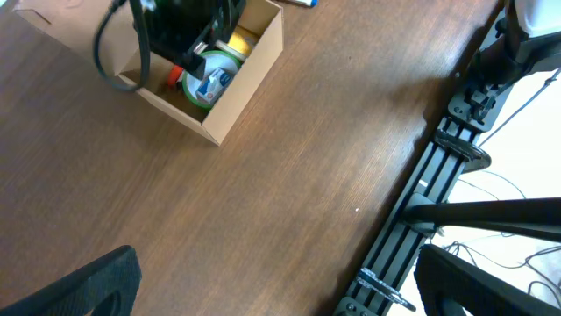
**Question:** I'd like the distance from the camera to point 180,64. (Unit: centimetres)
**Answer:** 29 cm or so.

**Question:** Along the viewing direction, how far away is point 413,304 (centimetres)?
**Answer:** Its depth is about 39 cm.

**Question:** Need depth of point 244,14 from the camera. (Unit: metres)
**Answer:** Its depth is about 0.43 m.

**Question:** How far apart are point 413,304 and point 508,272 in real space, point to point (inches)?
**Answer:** ~6 in

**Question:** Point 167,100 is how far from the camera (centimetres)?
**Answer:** Approximately 45 cm.

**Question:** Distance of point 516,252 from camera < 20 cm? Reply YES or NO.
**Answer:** NO.

